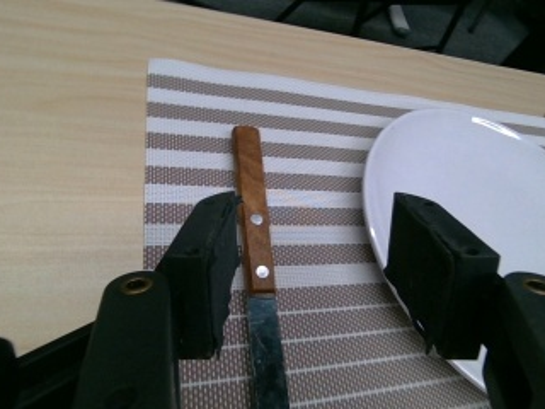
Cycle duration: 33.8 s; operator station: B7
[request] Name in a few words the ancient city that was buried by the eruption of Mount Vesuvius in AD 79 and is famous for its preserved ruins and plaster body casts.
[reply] Pompeii
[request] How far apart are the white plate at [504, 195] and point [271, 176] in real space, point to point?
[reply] 16.7 centimeters
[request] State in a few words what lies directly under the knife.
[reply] A striped placemat
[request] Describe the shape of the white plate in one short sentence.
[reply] The white plate is round.
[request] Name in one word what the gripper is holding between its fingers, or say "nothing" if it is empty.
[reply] Nothing
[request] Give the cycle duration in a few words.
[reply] 33.8 s
